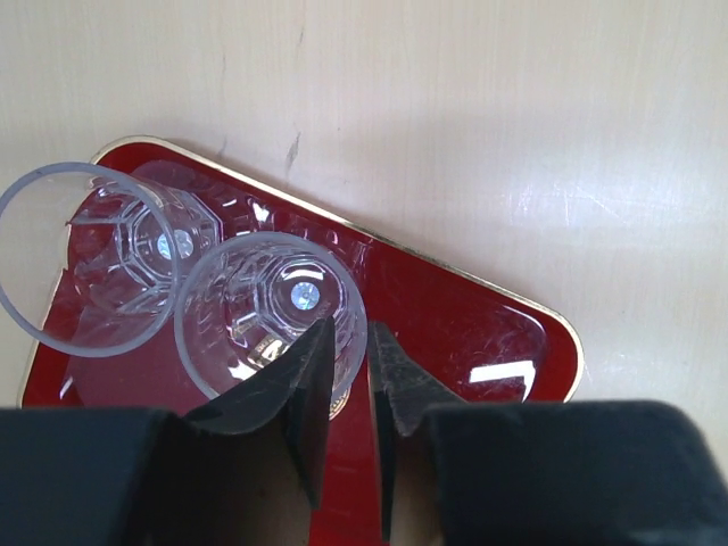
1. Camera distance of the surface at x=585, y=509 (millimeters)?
30 millimeters
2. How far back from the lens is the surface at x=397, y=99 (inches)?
7.7 inches
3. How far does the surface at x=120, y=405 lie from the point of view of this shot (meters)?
0.229 meters
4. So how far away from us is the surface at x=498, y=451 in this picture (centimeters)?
3.3 centimeters
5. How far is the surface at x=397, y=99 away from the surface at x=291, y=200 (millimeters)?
65 millimeters
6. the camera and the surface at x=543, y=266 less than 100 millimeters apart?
No
